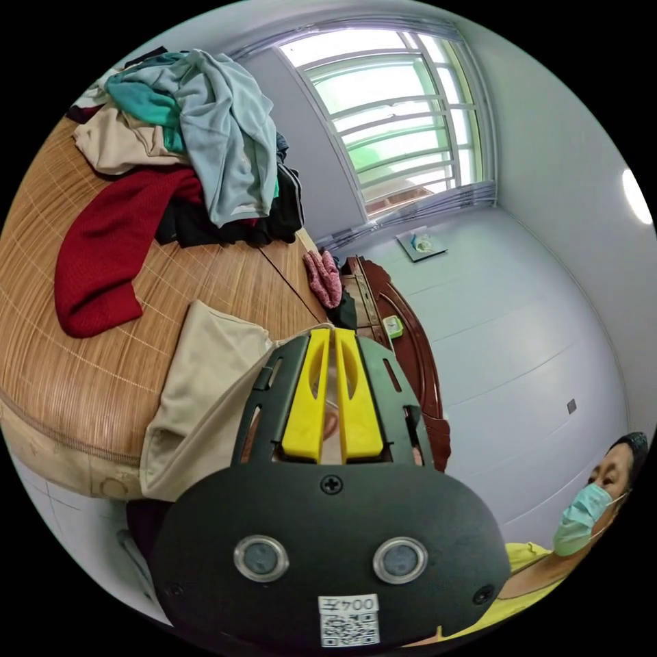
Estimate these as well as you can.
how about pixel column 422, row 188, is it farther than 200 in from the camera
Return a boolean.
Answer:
False
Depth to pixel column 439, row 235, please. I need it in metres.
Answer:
1.963 m.
